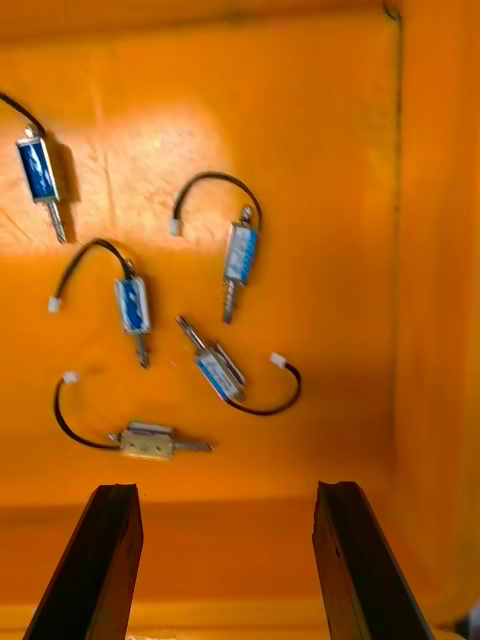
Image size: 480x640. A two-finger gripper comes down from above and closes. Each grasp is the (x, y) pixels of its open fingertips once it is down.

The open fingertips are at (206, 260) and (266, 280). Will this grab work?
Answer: Yes

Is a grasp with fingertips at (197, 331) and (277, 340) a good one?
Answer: No

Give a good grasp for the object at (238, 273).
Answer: [[204, 268], [268, 281]]

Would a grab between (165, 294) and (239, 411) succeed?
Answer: Yes

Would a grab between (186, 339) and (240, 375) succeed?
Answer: No

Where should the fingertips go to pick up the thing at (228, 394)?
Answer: [[183, 368], [235, 334]]

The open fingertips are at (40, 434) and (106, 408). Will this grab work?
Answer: Yes

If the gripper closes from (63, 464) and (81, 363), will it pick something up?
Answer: No

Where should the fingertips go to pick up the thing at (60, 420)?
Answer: [[55, 432], [90, 413]]

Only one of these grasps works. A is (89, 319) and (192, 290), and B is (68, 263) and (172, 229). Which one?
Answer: A

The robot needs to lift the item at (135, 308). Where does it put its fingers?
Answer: [[108, 313], [173, 299]]

